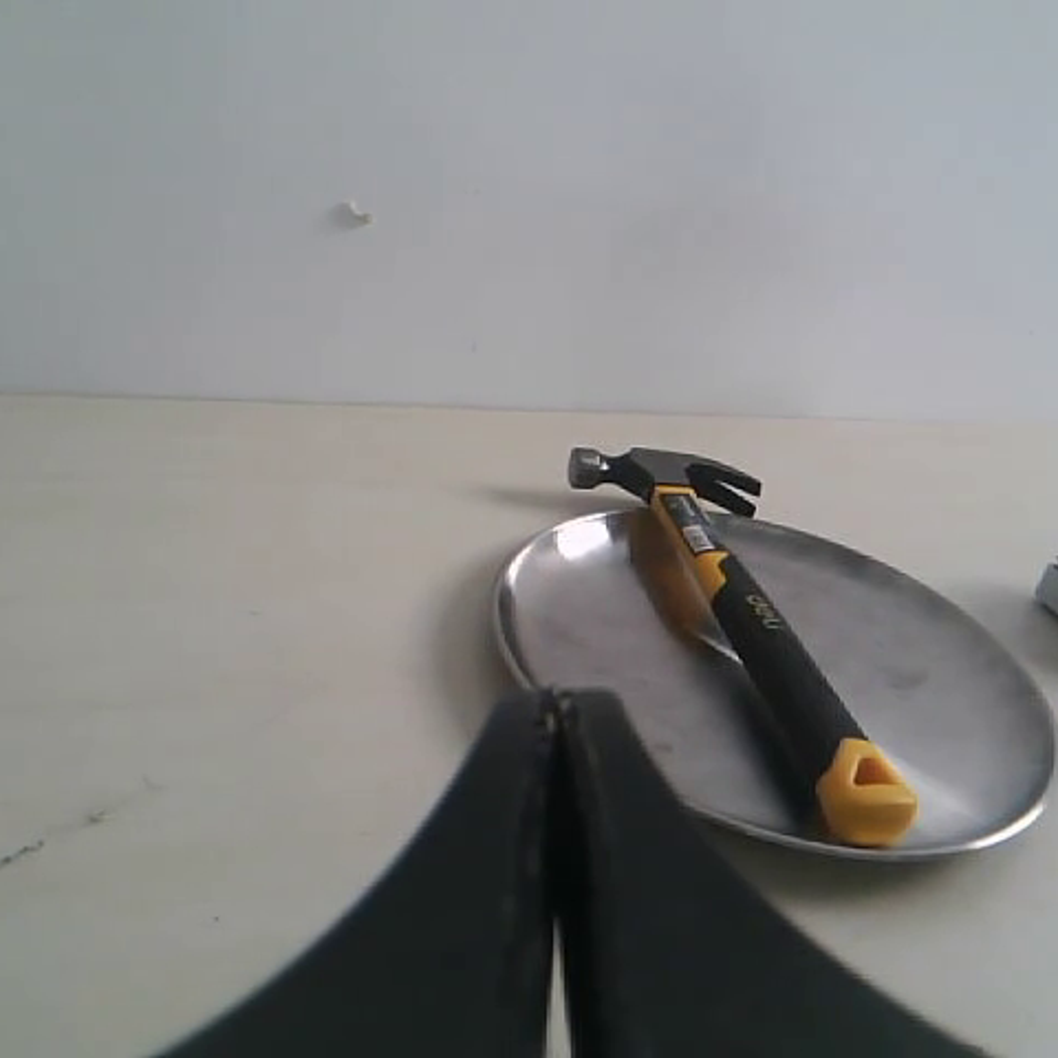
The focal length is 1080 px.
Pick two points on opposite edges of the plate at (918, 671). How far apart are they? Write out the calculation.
Actual span ≈ 25.4 cm
Edges: (497, 590), (1051, 775)
Span in the image = √((1051 − 497)² + (775 − 590)²) = 584 px
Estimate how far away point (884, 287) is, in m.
0.80
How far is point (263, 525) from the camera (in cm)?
55.5
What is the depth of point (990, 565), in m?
0.67
